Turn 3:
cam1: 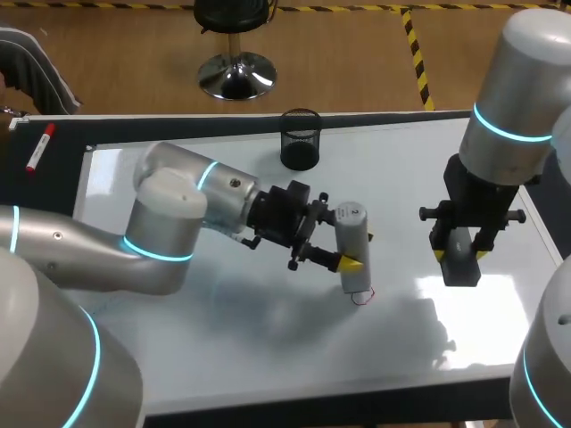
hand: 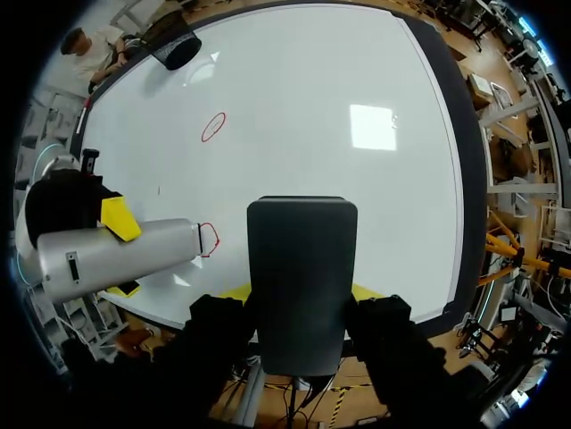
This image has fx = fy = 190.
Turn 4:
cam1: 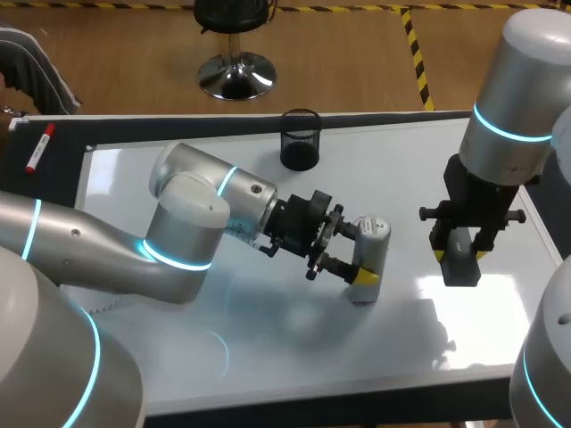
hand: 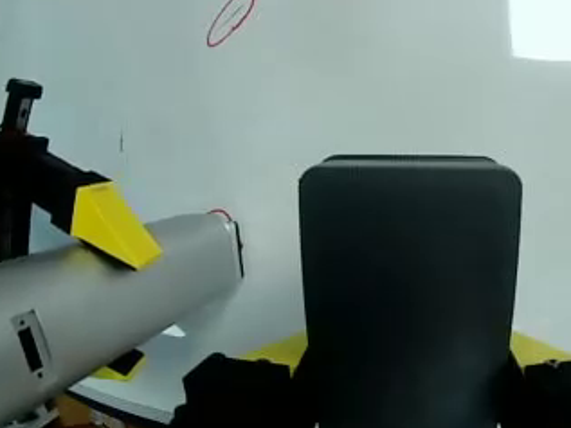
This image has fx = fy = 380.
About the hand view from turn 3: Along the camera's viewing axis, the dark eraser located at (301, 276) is 8.4cm out.
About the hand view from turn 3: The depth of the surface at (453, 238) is 20.5cm.
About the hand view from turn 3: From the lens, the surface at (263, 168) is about 21.5cm away.
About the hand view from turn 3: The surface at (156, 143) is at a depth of 22.2cm.
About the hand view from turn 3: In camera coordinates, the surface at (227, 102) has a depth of 21.1cm.
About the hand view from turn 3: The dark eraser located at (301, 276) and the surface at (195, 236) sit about 16.9cm from each other.
